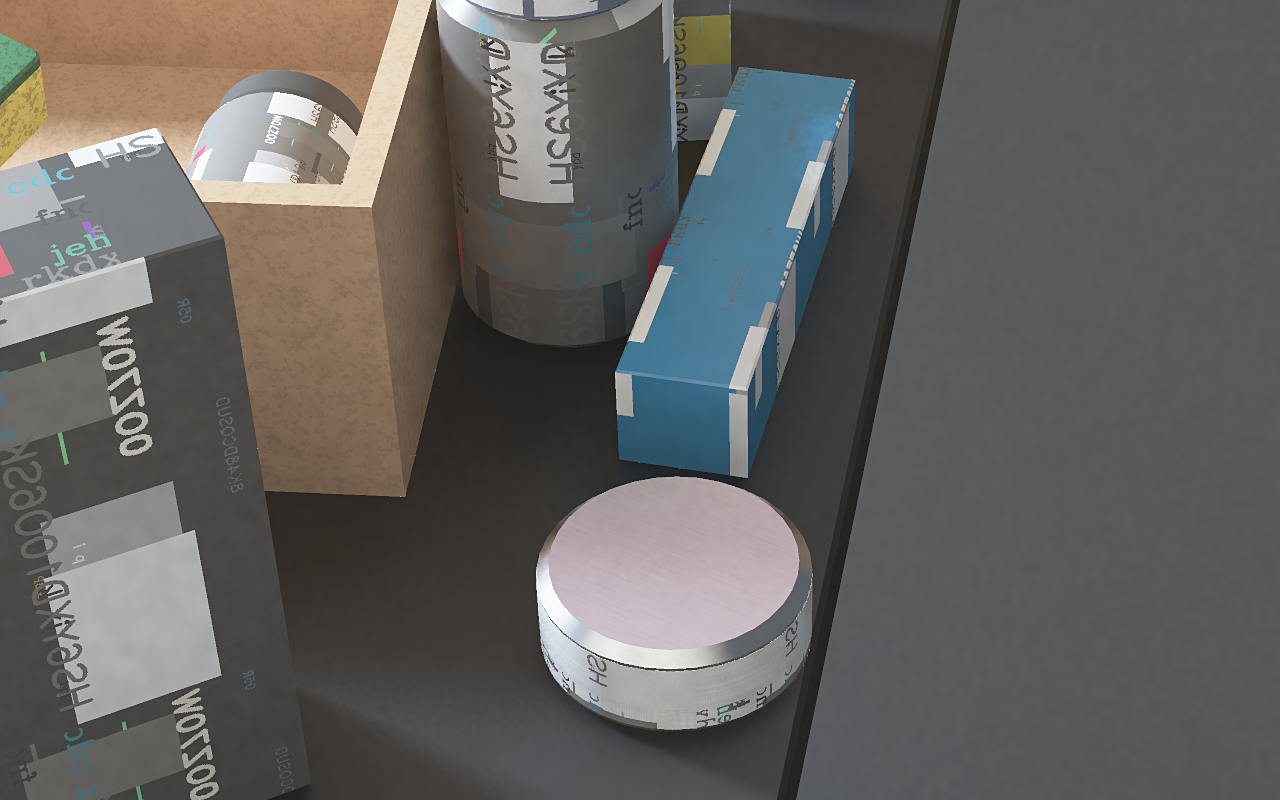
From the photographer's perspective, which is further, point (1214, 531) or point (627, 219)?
point (1214, 531)

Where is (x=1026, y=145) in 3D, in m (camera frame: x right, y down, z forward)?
(0.317, -0.209, 2.274)

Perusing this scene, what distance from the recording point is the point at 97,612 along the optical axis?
0.753m

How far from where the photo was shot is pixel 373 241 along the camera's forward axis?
85.9 centimetres

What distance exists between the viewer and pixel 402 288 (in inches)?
35.73

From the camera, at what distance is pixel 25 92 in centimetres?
98.5

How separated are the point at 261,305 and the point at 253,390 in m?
0.036

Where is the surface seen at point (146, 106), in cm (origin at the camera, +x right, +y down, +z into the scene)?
(-19.7, -11.7, 110.6)

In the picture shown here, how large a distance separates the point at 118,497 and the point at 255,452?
0.038m

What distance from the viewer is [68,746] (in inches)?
30.61

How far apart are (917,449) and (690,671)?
1186 millimetres

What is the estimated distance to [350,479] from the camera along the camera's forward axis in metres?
0.925

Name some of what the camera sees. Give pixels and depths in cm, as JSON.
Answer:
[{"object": "box", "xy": [736, 275], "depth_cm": 94.9}]

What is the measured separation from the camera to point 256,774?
0.817 m

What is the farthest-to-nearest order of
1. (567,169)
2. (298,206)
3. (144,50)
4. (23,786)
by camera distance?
1. (144,50)
2. (567,169)
3. (298,206)
4. (23,786)

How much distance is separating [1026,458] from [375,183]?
118.1 cm

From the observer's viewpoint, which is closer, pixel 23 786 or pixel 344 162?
pixel 23 786

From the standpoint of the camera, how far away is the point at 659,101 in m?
0.934
